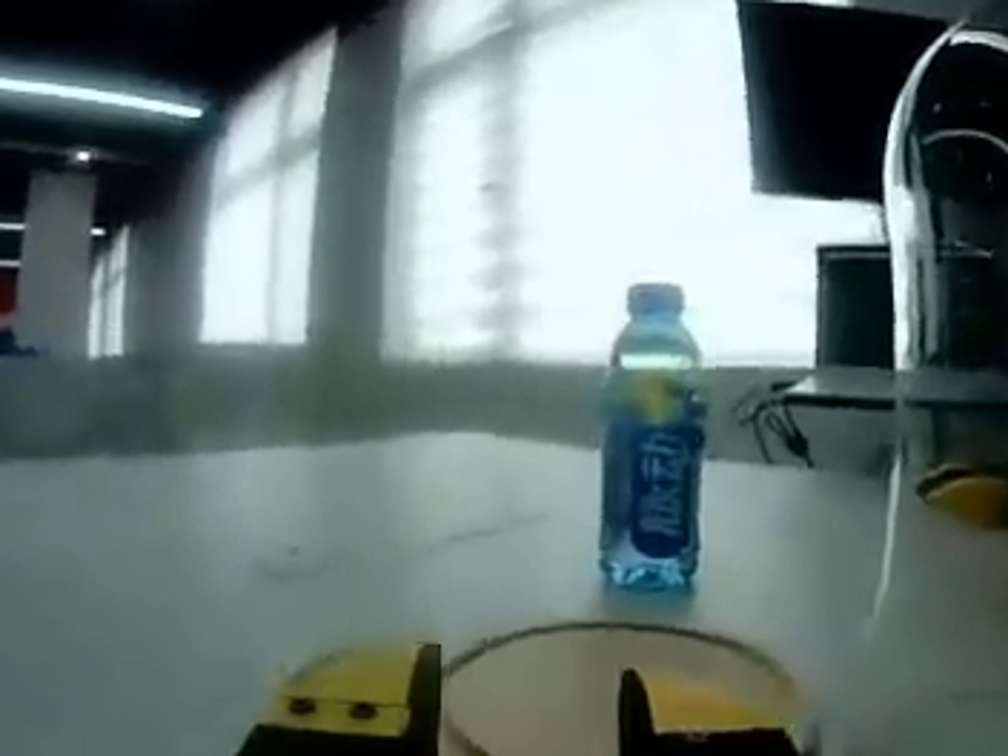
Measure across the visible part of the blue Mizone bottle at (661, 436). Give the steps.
Physical size ≈ 7.1 cm
Edge pixels: (601, 435), (705, 438)
Size in the image = √((705 - 601)² + (438 - 435)²) = 104 px
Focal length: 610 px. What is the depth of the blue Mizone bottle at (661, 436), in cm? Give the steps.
Distance from the camera = focal length × physical size / size in the image = 610 × 7.1 / 104 = 41.6 cm
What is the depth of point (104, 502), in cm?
55.3
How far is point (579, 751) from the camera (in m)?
0.195
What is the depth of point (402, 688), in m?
0.091
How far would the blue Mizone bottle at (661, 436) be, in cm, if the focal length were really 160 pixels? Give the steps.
Distance from the camera = focal length × physical size / size in the image = 160 × 7.1 / 104 = 10.9 cm
